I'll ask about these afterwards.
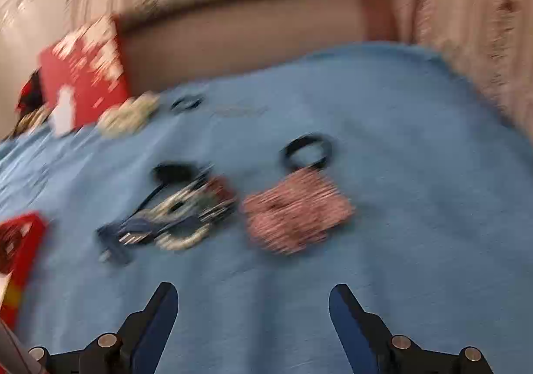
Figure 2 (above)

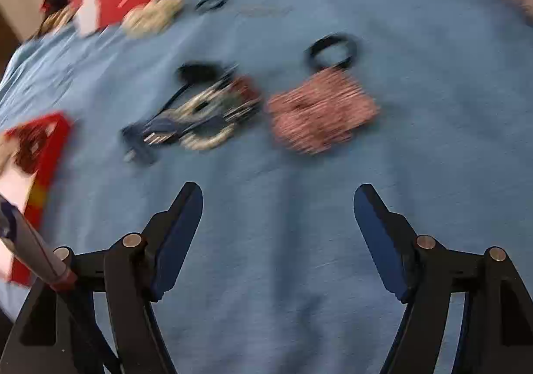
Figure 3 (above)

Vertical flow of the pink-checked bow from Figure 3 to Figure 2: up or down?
down
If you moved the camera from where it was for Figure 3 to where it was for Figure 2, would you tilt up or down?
up
